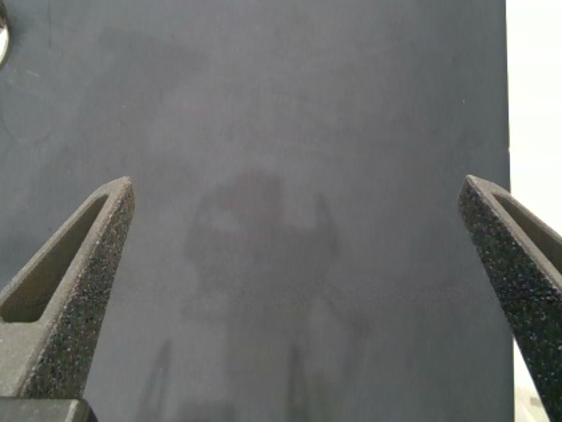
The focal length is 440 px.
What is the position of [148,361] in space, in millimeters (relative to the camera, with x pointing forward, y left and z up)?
(322, 100, -114)

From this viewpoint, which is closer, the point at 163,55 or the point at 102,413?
the point at 102,413

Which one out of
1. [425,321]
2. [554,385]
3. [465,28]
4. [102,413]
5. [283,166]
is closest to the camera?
[554,385]

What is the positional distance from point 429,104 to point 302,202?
18.3 centimetres

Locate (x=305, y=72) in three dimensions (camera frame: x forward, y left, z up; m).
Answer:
(0.448, -0.024, 0.142)

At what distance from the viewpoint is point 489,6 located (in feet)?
1.755

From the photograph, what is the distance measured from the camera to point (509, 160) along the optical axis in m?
0.453

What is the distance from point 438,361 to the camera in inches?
14.36

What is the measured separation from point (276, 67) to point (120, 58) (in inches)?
6.12

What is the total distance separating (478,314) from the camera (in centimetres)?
38.6

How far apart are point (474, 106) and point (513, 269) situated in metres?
0.419

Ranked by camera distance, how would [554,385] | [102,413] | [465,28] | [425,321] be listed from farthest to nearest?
[465,28] → [425,321] → [102,413] → [554,385]

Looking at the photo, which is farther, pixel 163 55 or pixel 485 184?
pixel 163 55

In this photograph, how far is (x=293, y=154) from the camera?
1.349ft

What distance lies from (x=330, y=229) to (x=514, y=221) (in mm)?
284

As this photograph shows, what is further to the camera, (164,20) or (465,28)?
(465,28)

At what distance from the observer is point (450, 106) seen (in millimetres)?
466

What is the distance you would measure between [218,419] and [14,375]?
283 mm

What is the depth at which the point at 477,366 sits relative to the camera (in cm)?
36.9

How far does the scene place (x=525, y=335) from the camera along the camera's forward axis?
97 mm

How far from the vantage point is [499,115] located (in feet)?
1.550

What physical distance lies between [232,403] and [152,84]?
0.294 m

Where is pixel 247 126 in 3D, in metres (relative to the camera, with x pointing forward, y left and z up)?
(0.413, 0.032, 0.081)
